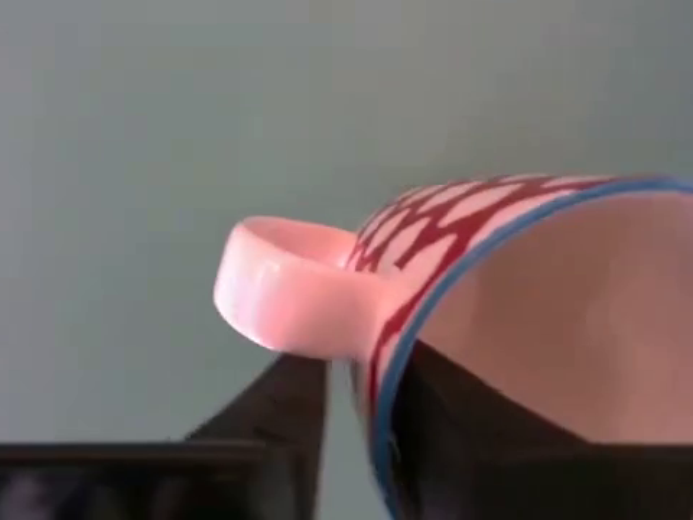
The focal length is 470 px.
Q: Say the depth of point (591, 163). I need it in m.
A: 0.190 metres
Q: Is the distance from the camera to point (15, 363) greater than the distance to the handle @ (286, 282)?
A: yes
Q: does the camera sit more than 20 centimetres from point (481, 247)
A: no
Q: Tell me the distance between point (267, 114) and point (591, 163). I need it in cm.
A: 12.7 centimetres
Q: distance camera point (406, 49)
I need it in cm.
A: 17.0 centimetres
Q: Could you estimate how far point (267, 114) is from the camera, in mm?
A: 167 millimetres
